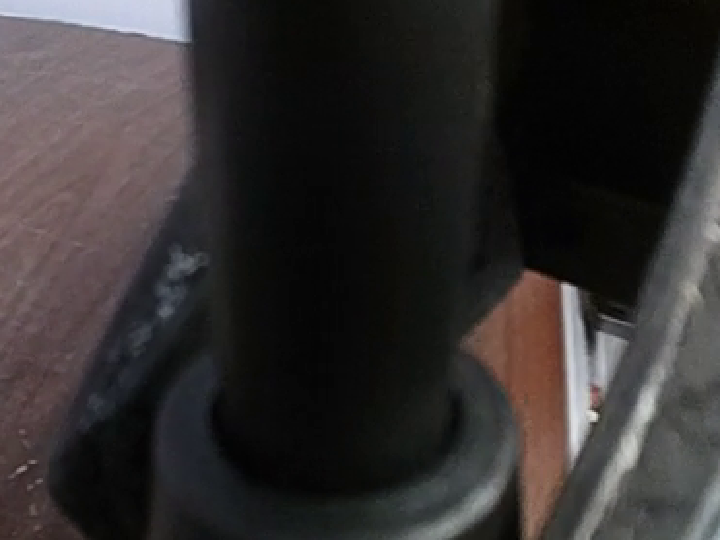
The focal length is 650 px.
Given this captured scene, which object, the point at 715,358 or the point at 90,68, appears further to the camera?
the point at 90,68

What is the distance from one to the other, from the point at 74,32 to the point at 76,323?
0.39 metres

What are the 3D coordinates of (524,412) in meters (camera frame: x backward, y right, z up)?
(-0.282, 0.074, -0.063)

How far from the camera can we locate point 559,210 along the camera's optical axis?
0.08 meters

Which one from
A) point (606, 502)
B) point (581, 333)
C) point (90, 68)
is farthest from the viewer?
point (90, 68)

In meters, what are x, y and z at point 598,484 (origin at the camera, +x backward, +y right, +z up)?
(-0.028, 0.011, -0.010)

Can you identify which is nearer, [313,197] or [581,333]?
[313,197]

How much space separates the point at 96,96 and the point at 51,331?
0.796 feet

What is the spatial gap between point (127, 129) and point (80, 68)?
0.12 m

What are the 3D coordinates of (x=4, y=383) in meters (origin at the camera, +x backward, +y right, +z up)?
(-0.233, -0.142, -0.043)

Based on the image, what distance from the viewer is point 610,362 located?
322 mm

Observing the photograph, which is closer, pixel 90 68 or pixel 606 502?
pixel 606 502

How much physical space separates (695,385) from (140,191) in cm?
35.8

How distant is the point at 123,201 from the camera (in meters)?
0.34

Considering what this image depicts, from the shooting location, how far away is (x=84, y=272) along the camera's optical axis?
0.29 meters

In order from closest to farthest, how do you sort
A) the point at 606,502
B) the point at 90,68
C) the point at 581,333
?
the point at 606,502
the point at 581,333
the point at 90,68

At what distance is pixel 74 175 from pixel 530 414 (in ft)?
0.92

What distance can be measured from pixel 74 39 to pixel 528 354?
1.527 feet

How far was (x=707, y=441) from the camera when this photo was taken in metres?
0.03

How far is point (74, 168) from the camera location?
0.36m

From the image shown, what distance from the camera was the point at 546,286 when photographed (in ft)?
1.19

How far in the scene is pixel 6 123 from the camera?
39.0 centimetres

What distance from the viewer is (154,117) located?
427 mm
